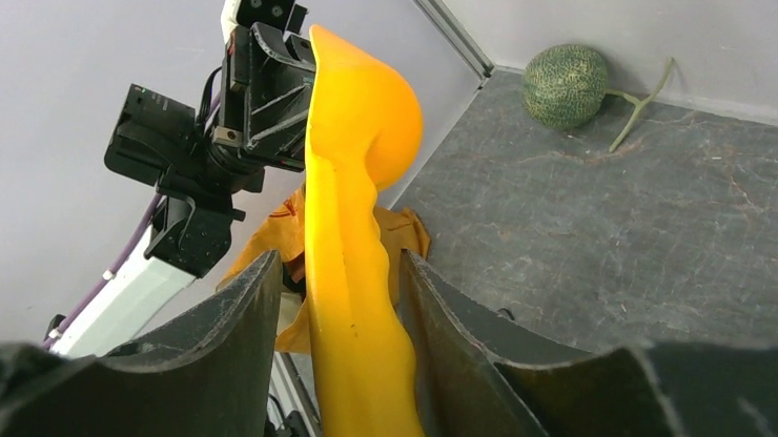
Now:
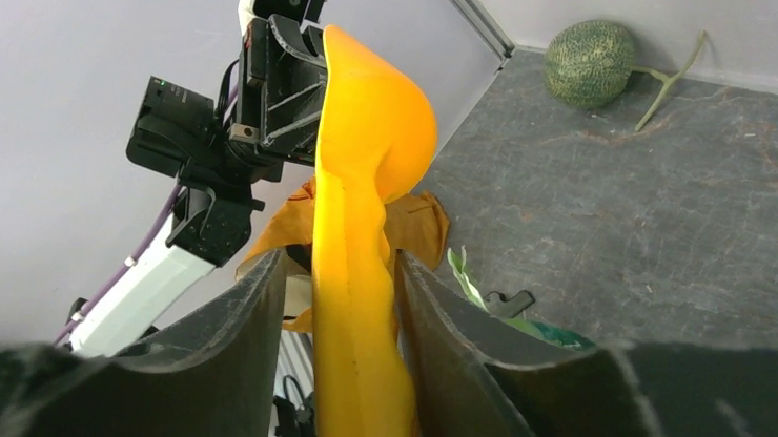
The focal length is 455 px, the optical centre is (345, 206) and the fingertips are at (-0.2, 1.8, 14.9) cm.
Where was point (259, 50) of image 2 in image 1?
[242, 57]
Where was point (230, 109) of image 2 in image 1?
[212, 117]
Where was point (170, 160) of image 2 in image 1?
[150, 168]
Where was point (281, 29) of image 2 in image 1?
[264, 36]
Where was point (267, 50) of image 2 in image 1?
[250, 57]
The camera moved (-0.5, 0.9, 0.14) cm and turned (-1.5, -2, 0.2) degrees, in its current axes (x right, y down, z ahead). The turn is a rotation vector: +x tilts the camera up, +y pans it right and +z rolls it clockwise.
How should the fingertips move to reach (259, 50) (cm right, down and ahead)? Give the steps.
Same point in image 1: (242, 57)
Lens distortion: small
With the camera's turn undone = (242, 57) rotated by (1.5, 2, -0.2) degrees = (257, 45)
Shift in y = 45 - 50 = -5 px, too small to triangulate
Estimated depth ≈ 31.2 cm
Right of the camera = (x - centre x) * depth / focal length = (259 - 345) * 31.2 / 455 = -5.9 cm
Down from the camera = (y - centre y) * depth / focal length = (50 - 206) * 31.2 / 455 = -10.7 cm
Offset = (right, down, depth) - fingertips = (-5.9, -10.7, 31.2) - (-0.2, 1.8, 14.9) = (-5.7, -12.5, 16.3) cm
Between the fingers? no
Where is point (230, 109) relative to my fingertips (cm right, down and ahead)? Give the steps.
Same point in image 1: (212, 117)
Lens distortion: small
With the camera's turn undone = (212, 117) rotated by (1.5, 2, -0.2) degrees = (228, 106)
Shift in y = 106 - 109 = -3 px, too small to triangulate
Estimated depth ≈ 35.1 cm
Right of the camera = (x - centre x) * depth / focal length = (230 - 345) * 35.1 / 455 = -8.9 cm
Down from the camera = (y - centre y) * depth / focal length = (109 - 206) * 35.1 / 455 = -7.5 cm
Offset = (right, down, depth) - fingertips = (-8.9, -7.5, 35.1) - (-0.2, 1.8, 14.9) = (-8.7, -9.3, 20.2) cm
Between the fingers? no
